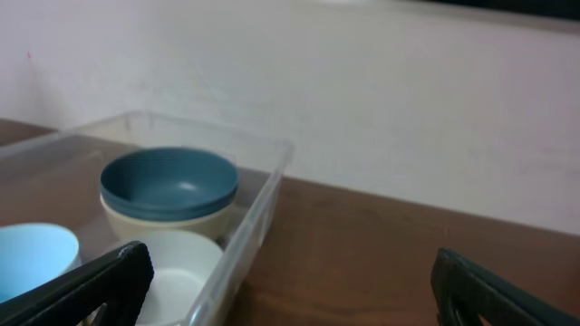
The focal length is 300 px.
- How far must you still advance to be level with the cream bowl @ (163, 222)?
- 7.4 in.
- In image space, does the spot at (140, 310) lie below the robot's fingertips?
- Yes.
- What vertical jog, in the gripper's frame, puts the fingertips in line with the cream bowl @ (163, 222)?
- Down 4.7 in.
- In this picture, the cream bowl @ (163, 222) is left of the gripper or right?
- Left.
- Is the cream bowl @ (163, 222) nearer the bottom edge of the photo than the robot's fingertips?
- No.
